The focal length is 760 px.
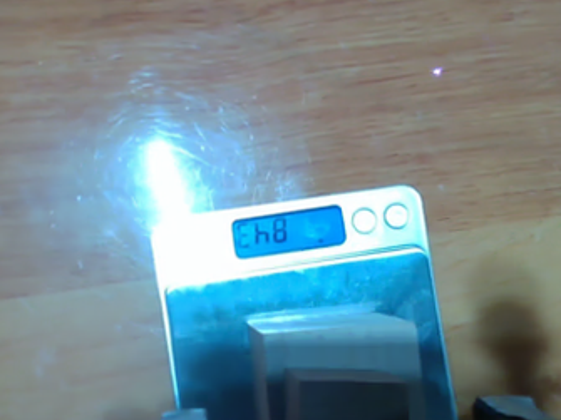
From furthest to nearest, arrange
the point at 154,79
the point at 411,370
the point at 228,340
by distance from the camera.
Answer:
1. the point at 154,79
2. the point at 228,340
3. the point at 411,370

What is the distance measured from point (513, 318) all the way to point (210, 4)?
0.175m

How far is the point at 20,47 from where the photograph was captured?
0.298 metres

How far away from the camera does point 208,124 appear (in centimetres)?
30.5

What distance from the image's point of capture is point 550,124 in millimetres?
321

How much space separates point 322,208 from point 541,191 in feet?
0.300

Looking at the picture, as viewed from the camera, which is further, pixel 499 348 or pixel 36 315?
pixel 499 348

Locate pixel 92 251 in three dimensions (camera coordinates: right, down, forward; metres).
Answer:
(-0.074, 0.016, 0.294)

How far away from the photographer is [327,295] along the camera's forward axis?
289mm

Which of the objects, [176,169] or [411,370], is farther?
[176,169]

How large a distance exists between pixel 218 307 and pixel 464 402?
0.106 m

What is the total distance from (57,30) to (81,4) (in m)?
0.014

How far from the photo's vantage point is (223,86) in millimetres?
307

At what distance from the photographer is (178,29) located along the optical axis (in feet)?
1.006

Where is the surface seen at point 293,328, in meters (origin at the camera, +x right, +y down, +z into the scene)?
(0.004, 0.038, 0.242)

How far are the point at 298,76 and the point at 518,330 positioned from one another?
0.441 feet

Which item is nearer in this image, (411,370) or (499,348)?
(411,370)

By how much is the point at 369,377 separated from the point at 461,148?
0.440ft

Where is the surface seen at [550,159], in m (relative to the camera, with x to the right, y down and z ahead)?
(0.108, -0.020, 0.320)

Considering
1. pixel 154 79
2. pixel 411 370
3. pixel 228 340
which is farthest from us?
pixel 154 79

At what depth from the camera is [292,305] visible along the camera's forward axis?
28.7cm

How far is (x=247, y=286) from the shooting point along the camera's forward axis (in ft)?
0.942

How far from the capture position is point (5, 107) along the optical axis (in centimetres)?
29.5
